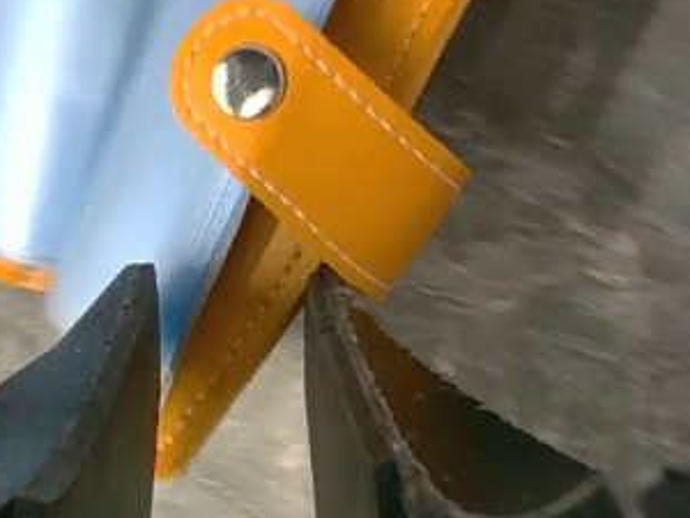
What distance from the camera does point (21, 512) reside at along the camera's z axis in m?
0.060

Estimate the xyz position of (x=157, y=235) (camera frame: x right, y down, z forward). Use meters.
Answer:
(-0.030, -0.004, 0.156)

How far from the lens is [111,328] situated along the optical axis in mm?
113

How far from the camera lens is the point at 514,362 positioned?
0.174 meters

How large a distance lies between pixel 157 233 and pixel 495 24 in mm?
69

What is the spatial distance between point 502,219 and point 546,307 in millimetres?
16

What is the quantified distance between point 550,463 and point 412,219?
5.8 cm

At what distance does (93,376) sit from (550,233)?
0.095 m

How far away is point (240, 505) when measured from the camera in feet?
0.644

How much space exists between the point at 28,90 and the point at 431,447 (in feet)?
0.406

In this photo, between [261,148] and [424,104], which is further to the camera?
[424,104]

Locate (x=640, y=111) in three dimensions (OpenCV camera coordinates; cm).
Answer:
(4.7, -2.4, 16.4)

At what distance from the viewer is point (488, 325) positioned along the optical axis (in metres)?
0.175

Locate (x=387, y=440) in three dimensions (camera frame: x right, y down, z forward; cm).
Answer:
(0.3, 1.5, 8.5)

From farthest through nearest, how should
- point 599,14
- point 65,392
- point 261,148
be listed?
point 599,14
point 261,148
point 65,392

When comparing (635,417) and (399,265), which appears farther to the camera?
(635,417)

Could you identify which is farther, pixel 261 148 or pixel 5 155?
pixel 5 155

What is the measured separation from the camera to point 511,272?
17.4 cm

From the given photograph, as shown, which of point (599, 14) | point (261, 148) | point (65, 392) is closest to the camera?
point (65, 392)

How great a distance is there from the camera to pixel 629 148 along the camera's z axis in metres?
0.165

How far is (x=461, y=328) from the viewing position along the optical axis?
0.582ft

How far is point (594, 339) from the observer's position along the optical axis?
168 millimetres
